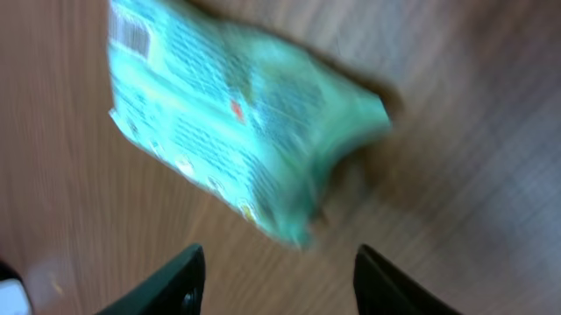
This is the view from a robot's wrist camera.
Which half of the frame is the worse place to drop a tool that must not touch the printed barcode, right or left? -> Left
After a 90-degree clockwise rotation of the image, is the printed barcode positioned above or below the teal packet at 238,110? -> Above
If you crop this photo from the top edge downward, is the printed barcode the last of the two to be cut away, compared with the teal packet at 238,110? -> No
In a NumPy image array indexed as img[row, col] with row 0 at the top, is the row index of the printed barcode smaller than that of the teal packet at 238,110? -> Yes
